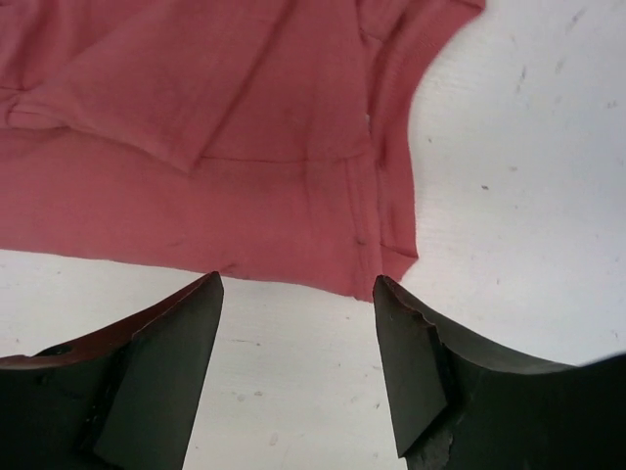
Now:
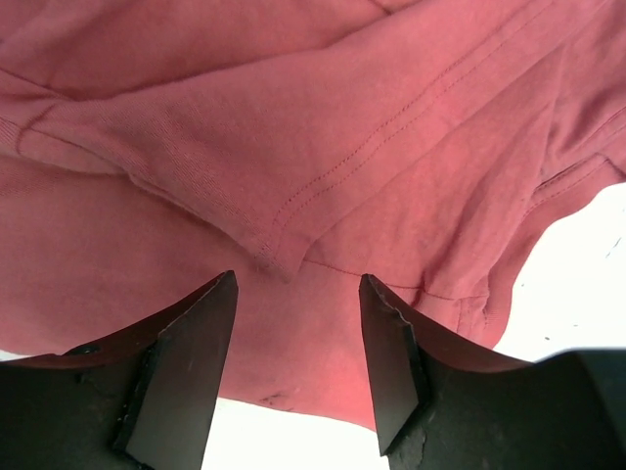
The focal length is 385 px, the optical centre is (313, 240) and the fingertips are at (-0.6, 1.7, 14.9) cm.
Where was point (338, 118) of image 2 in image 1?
[180, 49]
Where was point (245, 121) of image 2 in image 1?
[116, 73]
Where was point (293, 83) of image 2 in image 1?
[134, 36]
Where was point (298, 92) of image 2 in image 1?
[140, 40]
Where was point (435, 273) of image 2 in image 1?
[309, 143]
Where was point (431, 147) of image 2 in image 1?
[263, 45]
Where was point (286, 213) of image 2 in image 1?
[173, 128]
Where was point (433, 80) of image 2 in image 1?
out of view
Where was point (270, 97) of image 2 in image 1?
[123, 51]
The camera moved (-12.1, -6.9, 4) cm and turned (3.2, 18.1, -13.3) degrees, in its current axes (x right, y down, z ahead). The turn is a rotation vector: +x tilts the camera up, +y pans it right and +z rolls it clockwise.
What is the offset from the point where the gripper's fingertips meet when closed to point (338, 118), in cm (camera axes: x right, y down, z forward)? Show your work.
Match in image 1: (180, 49)
Lens distortion: small
With the camera's turn undone = (180, 49) rotated by (-3.2, -18.1, 13.3) degrees = (86, 4)
Shift in x = 86 - 338 = -252 px
Pixels from centre = 86 - 313 = -227 px
Depth = (focal length × move right - pixels from centre × move ahead) / shift = (385 × (-12.1) - (-227) × 4) / (-252) = (-4658.5 - (-908)) / (-252) = -3750.5 / (-252) = 14.9 cm
Right of the camera = (x - centre x) × depth / focal length = (338 - 313) × 14.9 / 385 = 1.0 cm
Down from the camera = (y - centre y) × depth / focal length = (118 - 240) × 14.9 / 385 = -4.7 cm
From the fingertips = (right, down, depth) - fingertips = (1.0, -4.7, 14.9) - (-0.6, 1.7, 14.9) = (1.6, -6.4, 0.0) cm
Between the fingers? no
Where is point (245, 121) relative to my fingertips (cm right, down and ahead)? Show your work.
Match in image 1: (116, 73)
Lens distortion: small
With the camera's turn undone = (116, 73) rotated by (-3.2, -18.1, 13.3) degrees = (-7, -2)
Shift in x = -7 - 245 = -252 px
Pixels from centre = -7 - 313 = -320 px
Depth = (focal length × move right - pixels from centre × move ahead) / shift = (385 × (-12.1) - (-320) × 4) / (-252) = (-4658.5 - (-1280)) / (-252) = -3378.5 / (-252) = 13.4 cm
Right of the camera = (x - centre x) × depth / focal length = (245 - 313) × 13.4 / 385 = -2.4 cm
Down from the camera = (y - centre y) × depth / focal length = (121 - 240) × 13.4 / 385 = -4.1 cm
From the fingertips = (right, down, depth) - fingertips = (-2.4, -4.1, 13.4) - (-0.6, 1.7, 14.9) = (-1.8, -5.8, -1.5) cm
Between the fingers? no
